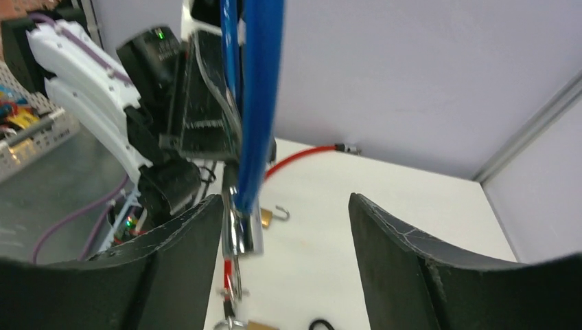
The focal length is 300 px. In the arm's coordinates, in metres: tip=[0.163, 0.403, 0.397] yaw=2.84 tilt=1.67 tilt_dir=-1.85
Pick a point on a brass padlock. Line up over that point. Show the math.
Brass padlock: pixel (268, 216)
Spot straight below the gripper: below the image
Offset right in the image ≈ 0.044 m
Offset up in the image ≈ 0.249 m
Image right, in the arm's axes = (cos(yaw), sin(yaw)) = (cos(2.84), sin(2.84)) = (-0.955, 0.297)
Image up, in the arm's axes = (-sin(yaw), cos(yaw)) = (-0.297, -0.955)
Move = offset right × image right + offset up × image up = 0.044 × (-0.955, 0.297) + 0.249 × (-0.297, -0.955) = (-0.116, -0.225) m
New position = tip + move = (0.163, 0.403) + (-0.116, -0.225) = (0.047, 0.178) m
Length of the move = √((-0.116)² + (-0.225)²) = 0.253 m
Lined up before moving (within 0.02 m)? 0.253 ≥ 0.02, so no
